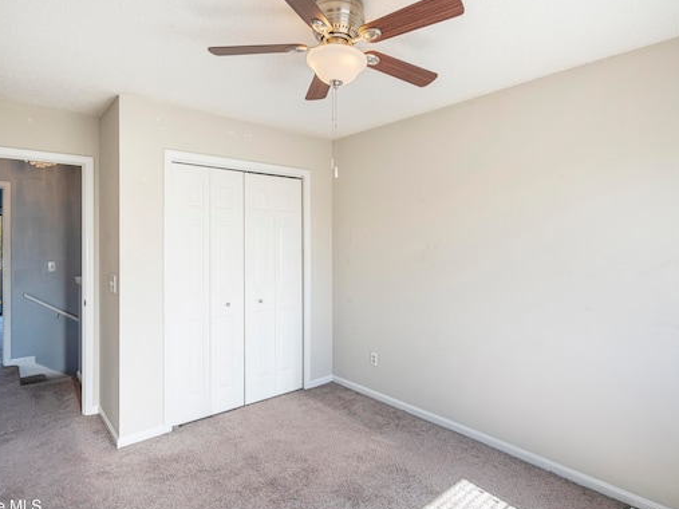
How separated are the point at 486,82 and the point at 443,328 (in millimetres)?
1722

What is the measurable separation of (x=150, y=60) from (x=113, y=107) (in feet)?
2.79

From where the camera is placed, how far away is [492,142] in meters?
2.72

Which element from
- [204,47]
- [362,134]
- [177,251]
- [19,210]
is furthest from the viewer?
[19,210]

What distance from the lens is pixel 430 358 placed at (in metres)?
3.16

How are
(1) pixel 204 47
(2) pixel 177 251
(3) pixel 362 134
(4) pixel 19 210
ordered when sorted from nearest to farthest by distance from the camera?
(1) pixel 204 47 < (2) pixel 177 251 < (3) pixel 362 134 < (4) pixel 19 210

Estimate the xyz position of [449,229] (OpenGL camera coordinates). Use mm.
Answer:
(806, 183, -2989)

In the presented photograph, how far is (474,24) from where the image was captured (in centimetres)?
185

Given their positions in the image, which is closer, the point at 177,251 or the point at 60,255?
the point at 177,251

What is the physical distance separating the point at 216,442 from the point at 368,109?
2626mm

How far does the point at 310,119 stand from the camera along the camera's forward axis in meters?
3.33

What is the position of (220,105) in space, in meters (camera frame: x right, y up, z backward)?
(-0.87, 1.09, -3.01)

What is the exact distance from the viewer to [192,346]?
10.6 feet

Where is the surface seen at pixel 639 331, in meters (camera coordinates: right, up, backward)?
(1.57, -0.40, -2.12)

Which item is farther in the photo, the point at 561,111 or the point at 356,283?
the point at 356,283

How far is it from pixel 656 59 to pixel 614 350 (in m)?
1.52

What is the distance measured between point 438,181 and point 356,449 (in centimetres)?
198

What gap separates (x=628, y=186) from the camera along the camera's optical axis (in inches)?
83.8

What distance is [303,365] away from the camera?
391 cm

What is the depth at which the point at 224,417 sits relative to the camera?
3.30m

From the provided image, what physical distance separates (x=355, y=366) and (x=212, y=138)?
2340 mm

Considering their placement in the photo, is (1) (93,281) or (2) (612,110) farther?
(1) (93,281)

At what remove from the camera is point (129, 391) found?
2.87 metres
